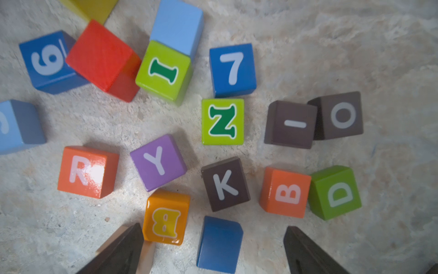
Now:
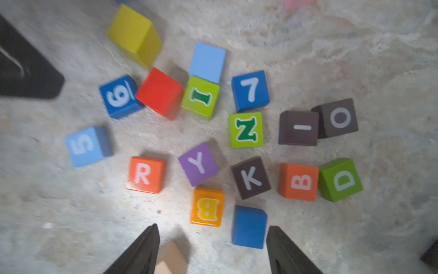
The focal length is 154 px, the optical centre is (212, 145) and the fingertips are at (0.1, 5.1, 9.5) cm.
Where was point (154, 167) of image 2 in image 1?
[96, 163]
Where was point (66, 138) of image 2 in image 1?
out of view
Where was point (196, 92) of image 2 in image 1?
[157, 64]
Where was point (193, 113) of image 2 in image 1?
[154, 93]
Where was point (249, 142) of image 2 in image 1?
[225, 138]
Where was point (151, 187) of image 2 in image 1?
[90, 189]
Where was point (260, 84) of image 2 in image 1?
[246, 61]
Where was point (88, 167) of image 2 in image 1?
[11, 156]
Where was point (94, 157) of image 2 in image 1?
[13, 143]
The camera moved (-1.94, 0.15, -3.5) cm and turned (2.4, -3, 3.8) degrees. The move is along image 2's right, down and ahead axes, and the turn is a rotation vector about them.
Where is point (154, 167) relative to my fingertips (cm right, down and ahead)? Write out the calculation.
Same point in image 1: (96, 163)
Lens distortion: small
Without the rotation = (96, 163) rotated by (-2.4, 3, -3.8) degrees = (109, 176)
Parallax in x = 109 - 154 = -45 px
Pixels from centre = 109 - 212 = -103 px
Depth = (focal length · move right - pixels from centre · move ahead) / parallax = (154 · (-1.94) - (-103) · (-3.5)) / (-45) = (-298.76 - 360.5) / (-45) = -659.26 / (-45) = 14.7 cm
Right of the camera = (x - centre x) · depth / focal length = (154 - 212) · 14.7 / 154 = -5.5 cm
Down from the camera = (y - centre y) · depth / focal length = (167 - 145) · 14.7 / 154 = 2.1 cm
Offset = (right, down, depth) - fingertips = (-5.5, 2.1, 14.7) - (0.1, 5.1, 9.5) = (-5.6, -3.0, 5.2) cm
If I closed now, would that point be between the fingertips? no
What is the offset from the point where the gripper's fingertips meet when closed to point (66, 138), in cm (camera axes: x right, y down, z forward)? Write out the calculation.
Same point in image 1: out of view, so can't triangulate
Depth ≈ 14.7 cm
Right of the camera = (x - centre x) · depth / focal length = (66 - 212) · 14.7 / 154 = -13.9 cm
Down from the camera = (y - centre y) · depth / focal length = (138 - 145) · 14.7 / 154 = -0.7 cm
Offset = (right, down, depth) - fingertips = (-13.9, -0.7, 14.7) - (0.1, 5.1, 9.5) = (-14.0, -5.8, 5.2) cm
If I closed now, would that point be between the fingertips? no
